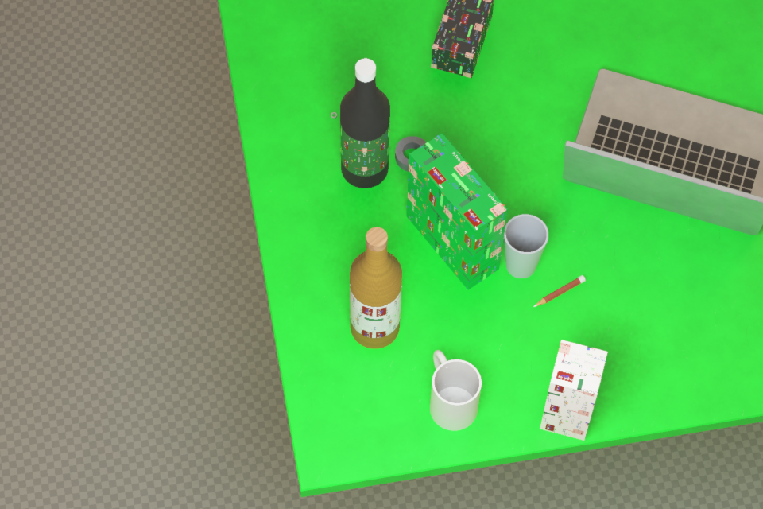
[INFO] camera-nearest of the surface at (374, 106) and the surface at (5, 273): surface at (374, 106)
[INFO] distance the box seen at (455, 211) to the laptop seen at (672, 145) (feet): 1.5
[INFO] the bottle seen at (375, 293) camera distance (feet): 9.4
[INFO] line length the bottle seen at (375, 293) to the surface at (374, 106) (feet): 1.0
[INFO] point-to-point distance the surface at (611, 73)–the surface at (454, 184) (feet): 1.5
